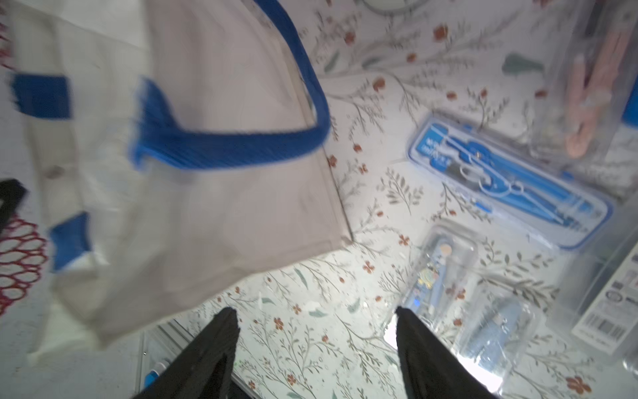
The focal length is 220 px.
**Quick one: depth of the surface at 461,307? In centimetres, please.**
23

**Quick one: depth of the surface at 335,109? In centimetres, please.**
30

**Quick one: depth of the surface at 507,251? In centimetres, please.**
21

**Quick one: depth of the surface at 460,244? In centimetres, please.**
23

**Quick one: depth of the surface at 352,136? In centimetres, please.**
29

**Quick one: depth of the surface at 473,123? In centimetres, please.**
23

